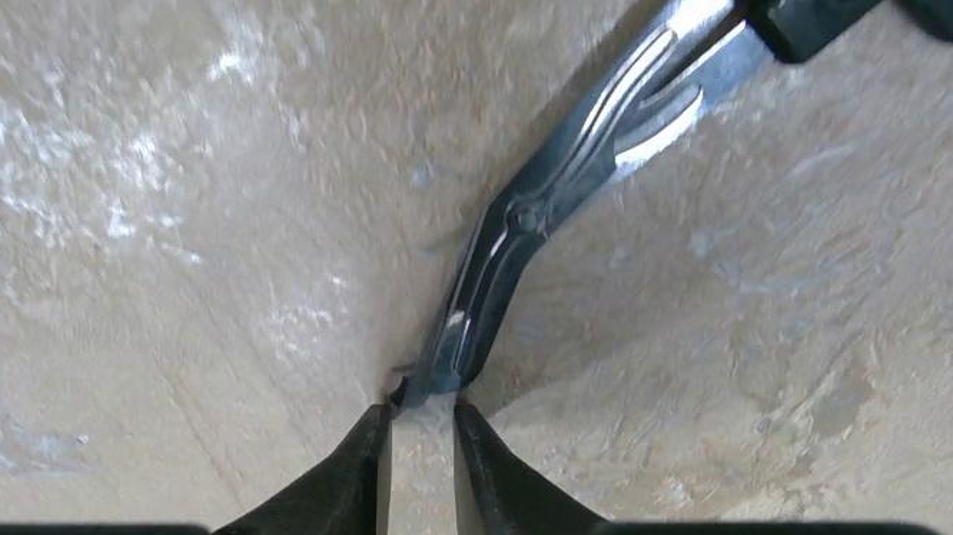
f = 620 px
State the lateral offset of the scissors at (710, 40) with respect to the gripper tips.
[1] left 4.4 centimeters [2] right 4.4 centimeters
2
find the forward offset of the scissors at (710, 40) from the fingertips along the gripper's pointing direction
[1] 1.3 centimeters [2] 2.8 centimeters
1
